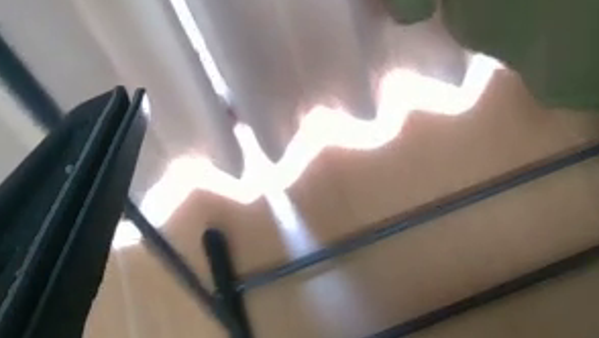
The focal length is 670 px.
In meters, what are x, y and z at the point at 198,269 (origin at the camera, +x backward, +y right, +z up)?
(-1.137, -0.169, -0.169)

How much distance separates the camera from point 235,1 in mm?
869

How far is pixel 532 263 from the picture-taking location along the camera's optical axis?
1.042m

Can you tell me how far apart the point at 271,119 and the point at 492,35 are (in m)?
0.444

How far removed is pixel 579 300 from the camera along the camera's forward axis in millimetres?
1003

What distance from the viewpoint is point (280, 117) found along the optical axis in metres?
1.120

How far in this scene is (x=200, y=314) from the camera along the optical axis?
110.9cm

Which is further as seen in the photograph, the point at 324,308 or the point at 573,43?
the point at 324,308

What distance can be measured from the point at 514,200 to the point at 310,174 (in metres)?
0.352

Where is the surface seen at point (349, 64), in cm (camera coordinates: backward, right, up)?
(-102.3, 7.7, 16.3)

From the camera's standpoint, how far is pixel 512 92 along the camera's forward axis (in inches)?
46.43

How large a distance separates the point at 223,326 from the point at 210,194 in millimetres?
250

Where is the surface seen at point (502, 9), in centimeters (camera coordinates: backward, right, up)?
(-70.4, 22.0, 17.4)

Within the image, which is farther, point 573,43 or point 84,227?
point 573,43

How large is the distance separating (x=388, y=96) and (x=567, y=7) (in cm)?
57.3

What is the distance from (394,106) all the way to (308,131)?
0.160 m

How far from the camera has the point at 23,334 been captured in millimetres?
100

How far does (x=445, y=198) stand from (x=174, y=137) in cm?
46.1

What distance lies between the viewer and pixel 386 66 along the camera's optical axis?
3.589 feet

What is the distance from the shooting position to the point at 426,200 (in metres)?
1.120

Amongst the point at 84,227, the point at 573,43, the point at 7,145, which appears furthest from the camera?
the point at 7,145

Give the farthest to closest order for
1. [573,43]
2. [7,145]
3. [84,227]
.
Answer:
[7,145] > [573,43] > [84,227]

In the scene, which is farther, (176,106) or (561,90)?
(176,106)
